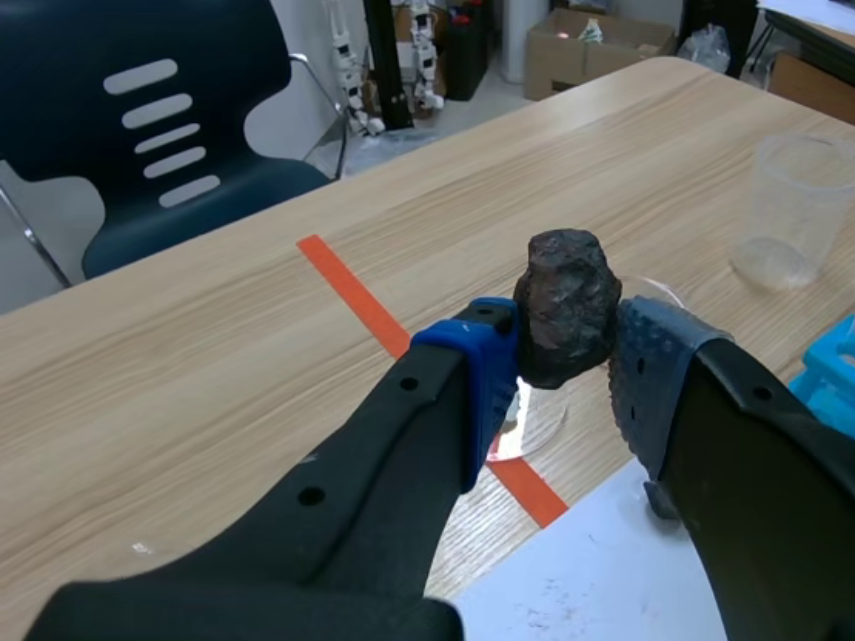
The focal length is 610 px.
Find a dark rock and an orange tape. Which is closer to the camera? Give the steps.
Dark rock: pixel (566, 293), depth ≈ 13.9 cm
Orange tape: pixel (535, 496), depth ≈ 34.3 cm
Depths: 13.9 < 34.3
Closer: dark rock
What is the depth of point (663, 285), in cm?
46.5
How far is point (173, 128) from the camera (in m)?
1.002
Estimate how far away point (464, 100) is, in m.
2.296
